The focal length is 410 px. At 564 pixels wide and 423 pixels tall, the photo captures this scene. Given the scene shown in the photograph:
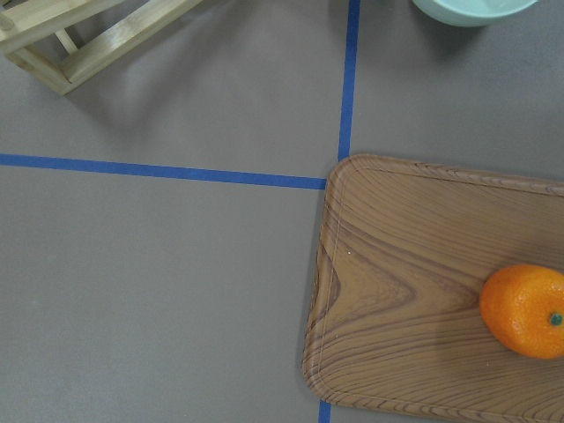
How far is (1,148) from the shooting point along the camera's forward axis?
1.180 feet

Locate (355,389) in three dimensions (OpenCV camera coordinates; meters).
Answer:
(0.062, 0.149, 0.347)

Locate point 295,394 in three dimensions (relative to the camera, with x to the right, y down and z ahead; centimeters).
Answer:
(1.1, 15.6, 35.4)

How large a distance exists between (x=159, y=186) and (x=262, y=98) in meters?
0.120

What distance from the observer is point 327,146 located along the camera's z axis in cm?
36.5

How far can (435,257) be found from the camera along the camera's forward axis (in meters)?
0.354

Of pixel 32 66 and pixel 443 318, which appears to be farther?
pixel 443 318

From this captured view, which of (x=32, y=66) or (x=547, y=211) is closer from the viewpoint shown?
(x=32, y=66)

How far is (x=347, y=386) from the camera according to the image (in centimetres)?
34.8

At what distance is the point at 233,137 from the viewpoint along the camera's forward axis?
36.5cm

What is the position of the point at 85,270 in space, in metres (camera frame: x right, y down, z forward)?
(-0.171, 0.049, 0.357)

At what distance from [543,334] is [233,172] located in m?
0.274

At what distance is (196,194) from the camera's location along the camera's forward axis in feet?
1.189

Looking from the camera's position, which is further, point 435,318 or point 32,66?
point 435,318

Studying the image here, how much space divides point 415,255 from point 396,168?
0.076 metres

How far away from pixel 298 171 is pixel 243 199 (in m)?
0.055

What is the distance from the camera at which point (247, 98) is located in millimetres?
366

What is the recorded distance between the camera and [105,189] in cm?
36.1

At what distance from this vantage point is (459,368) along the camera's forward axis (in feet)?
1.144

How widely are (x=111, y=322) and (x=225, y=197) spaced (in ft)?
0.480
